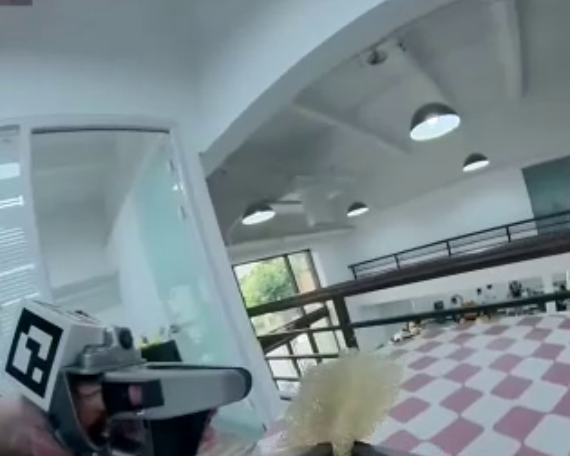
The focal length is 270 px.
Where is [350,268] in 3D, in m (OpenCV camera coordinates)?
(1.516, 0.928, 6.216)

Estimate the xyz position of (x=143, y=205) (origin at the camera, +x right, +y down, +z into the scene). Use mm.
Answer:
(-1015, -193, 1982)

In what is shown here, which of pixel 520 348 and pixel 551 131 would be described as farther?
pixel 551 131

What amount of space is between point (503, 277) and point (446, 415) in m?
5.248

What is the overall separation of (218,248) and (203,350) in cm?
75.5

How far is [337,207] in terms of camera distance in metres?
5.608

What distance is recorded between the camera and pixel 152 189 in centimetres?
193.0

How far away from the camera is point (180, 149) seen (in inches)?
72.28

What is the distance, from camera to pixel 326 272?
5.937 meters

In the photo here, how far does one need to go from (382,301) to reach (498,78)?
469.3 cm

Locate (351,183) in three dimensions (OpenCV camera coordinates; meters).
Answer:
(1.294, -0.911, 5.395)

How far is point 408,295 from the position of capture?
510.3cm

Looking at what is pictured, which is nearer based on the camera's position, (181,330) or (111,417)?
(111,417)

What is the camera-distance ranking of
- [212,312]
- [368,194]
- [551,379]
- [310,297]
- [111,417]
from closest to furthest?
1. [111,417]
2. [551,379]
3. [310,297]
4. [212,312]
5. [368,194]

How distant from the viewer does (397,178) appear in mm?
5194

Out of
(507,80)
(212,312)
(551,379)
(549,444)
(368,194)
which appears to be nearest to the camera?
(549,444)

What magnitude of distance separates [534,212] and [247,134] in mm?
5412

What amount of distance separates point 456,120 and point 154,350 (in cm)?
330.9

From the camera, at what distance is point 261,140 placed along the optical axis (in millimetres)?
3964

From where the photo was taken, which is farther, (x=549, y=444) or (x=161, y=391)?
(x=549, y=444)

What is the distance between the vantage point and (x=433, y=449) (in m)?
0.285

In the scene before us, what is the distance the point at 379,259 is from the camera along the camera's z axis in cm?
575.7

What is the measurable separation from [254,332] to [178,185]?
106.1cm
